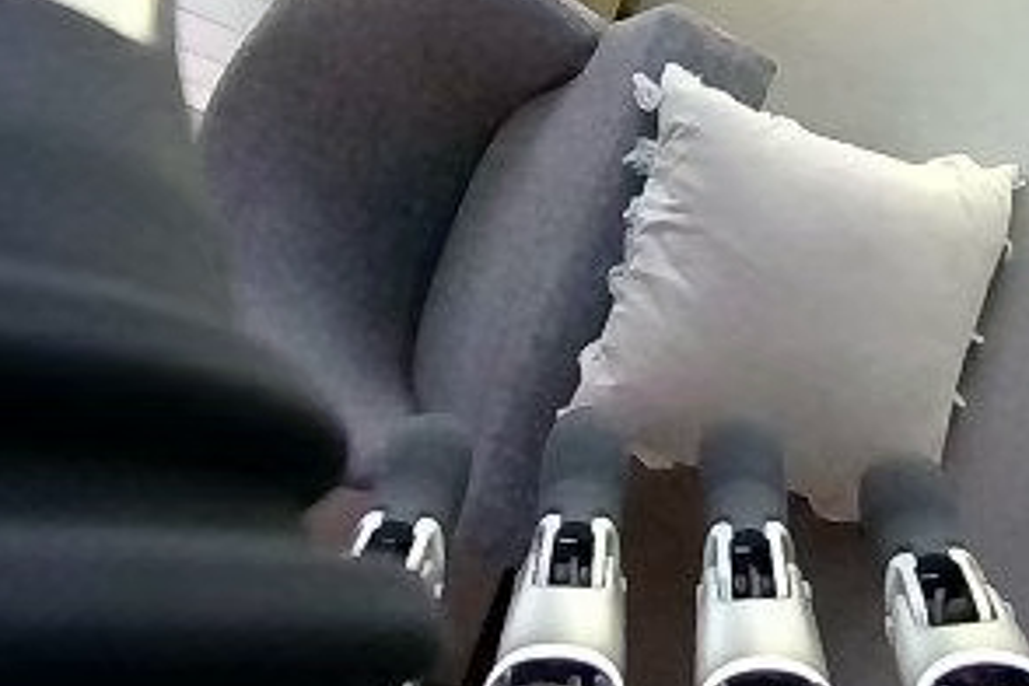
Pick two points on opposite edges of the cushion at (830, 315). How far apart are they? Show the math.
Real size: about 35.4 cm
Opposite edges: (629, 254), (963, 356)
Size in pixels = sqrt((963 - 629)^2 + (356 - 254)^2) = 349 px
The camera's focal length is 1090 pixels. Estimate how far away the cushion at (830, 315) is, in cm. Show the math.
Depth = focal length * real size / size in pixels = 1090 * 35.4 / 349 = 110.6 cm
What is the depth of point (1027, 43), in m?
1.286
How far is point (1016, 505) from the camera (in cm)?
102.6
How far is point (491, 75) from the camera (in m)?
1.547
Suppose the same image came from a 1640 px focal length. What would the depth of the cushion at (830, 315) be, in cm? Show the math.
Depth = focal length * real size / size in pixels = 1640 * 35.4 / 349 = 166.3 cm
